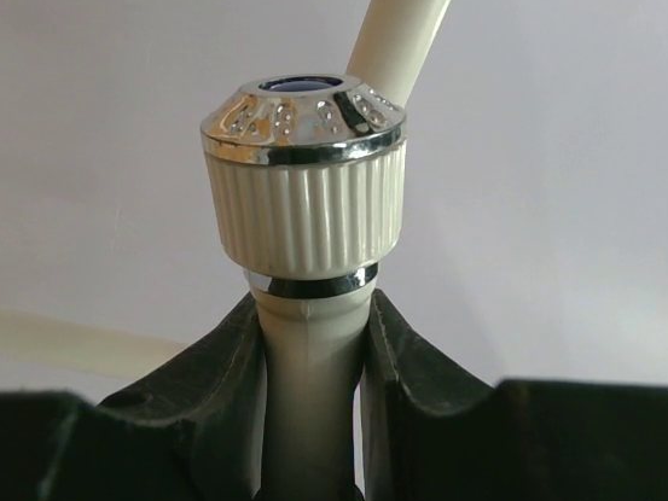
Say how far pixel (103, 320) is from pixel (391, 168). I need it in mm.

514mm

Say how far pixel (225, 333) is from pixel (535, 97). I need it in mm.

510mm

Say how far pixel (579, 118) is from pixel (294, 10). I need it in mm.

312mm

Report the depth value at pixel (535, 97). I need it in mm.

531mm

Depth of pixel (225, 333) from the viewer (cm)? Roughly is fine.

11cm

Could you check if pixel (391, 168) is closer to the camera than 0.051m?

No

